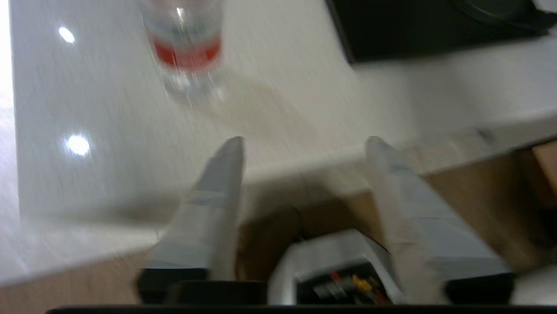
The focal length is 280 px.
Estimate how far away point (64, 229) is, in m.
0.27
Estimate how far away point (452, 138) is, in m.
0.39
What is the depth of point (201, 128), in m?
0.32
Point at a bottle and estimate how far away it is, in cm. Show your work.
Position in the image: (186, 47)
Endpoints: (153, 52), (220, 52)
Size in pixels = 220 - 153 = 67 px
Real size ≈ 6.0 cm
Distance = focal length × real size / size in pixels = 280 × 6.0 / 67 = 25.1 cm
